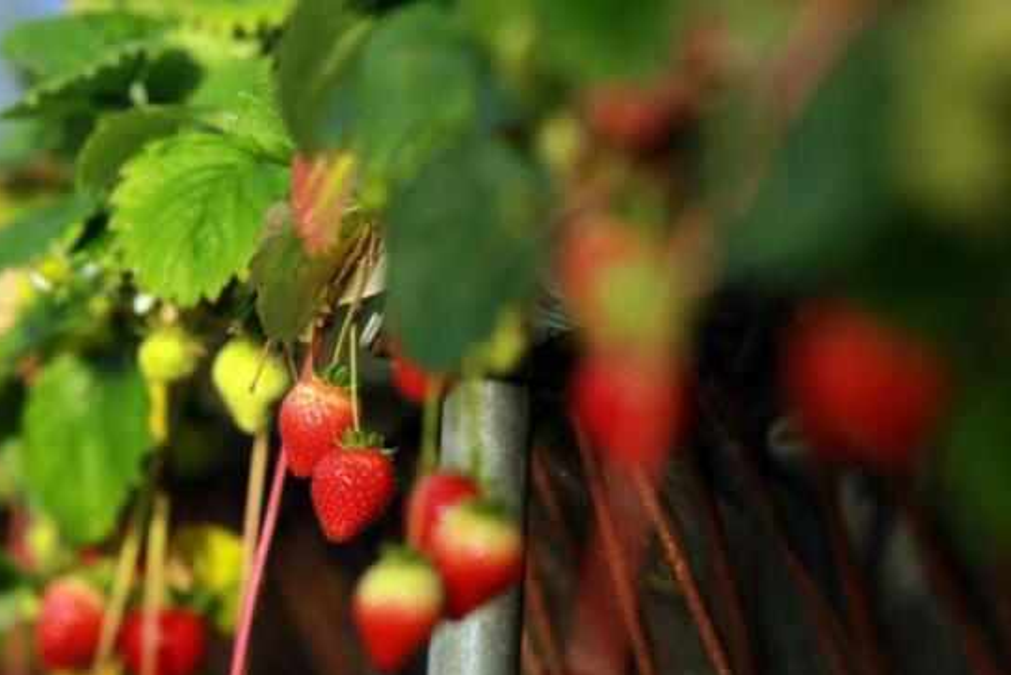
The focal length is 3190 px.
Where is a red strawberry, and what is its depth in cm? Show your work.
Pixel: (863, 385)
Endpoints: (794, 328), (924, 437)
Size in pixels = √((924 − 794)² + (437 − 328)²) = 170 px
Actual size ≈ 3.9 cm
Distance = focal length × actual size / size in pixels = 3190 × 3.9 / 170 = 73.2 cm
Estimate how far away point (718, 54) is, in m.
0.749
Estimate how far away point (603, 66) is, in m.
0.753
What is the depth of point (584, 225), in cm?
78.2
